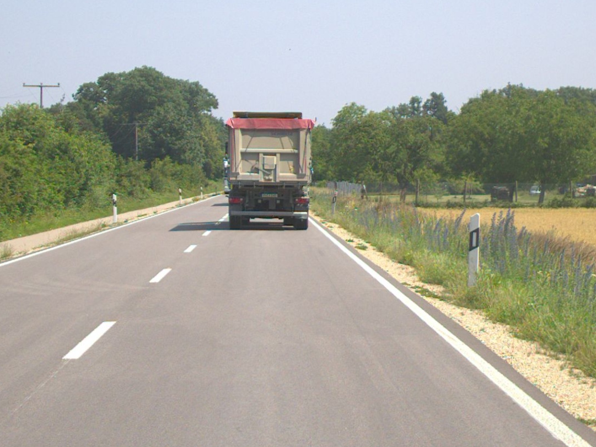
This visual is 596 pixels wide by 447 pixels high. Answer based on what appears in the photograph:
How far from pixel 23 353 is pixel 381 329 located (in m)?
4.19

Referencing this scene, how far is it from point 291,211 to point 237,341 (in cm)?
3878

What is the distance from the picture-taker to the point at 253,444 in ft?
35.7

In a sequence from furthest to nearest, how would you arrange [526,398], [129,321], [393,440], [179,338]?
[129,321] → [179,338] → [526,398] → [393,440]

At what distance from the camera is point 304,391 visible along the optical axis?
13631 mm

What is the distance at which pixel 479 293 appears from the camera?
24.0 m

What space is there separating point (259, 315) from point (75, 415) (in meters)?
8.89

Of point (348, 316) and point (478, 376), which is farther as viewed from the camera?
point (348, 316)

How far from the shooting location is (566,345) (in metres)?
18.0

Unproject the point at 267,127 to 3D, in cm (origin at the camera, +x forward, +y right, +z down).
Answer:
(5674, -94, -287)

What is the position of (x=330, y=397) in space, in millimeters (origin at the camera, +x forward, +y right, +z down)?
(13266, 228, 1212)

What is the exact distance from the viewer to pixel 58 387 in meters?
13.8

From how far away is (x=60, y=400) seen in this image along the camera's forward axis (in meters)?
12.9

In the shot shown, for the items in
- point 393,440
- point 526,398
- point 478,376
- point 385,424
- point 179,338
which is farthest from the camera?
point 179,338

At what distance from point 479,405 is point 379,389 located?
1171 millimetres

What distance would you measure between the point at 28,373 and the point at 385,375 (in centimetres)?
282

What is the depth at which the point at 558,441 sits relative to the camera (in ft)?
36.4

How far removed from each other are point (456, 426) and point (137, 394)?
8.58 ft

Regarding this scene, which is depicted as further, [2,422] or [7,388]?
[7,388]

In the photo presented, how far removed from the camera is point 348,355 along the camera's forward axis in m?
16.6

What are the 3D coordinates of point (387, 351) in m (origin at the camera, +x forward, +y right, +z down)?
(16.95, 0.81, 1.14)

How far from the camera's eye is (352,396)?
529 inches
